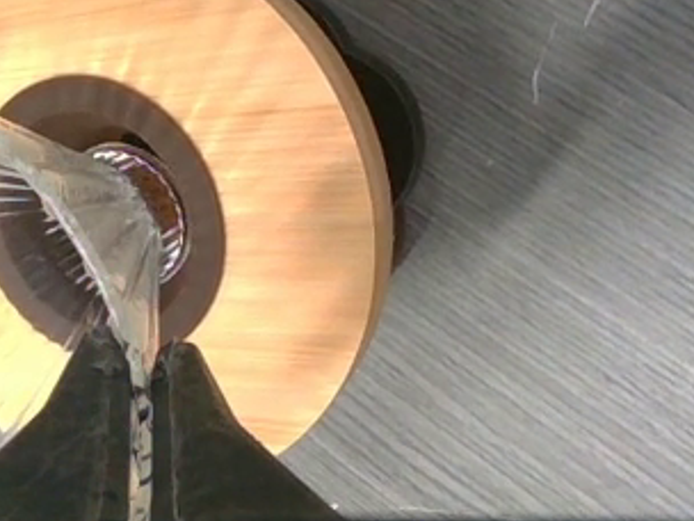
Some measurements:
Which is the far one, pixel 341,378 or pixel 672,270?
pixel 672,270

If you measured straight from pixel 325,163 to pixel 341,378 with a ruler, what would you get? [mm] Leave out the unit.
41

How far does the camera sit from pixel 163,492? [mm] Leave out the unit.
86

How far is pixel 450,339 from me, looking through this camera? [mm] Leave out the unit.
284

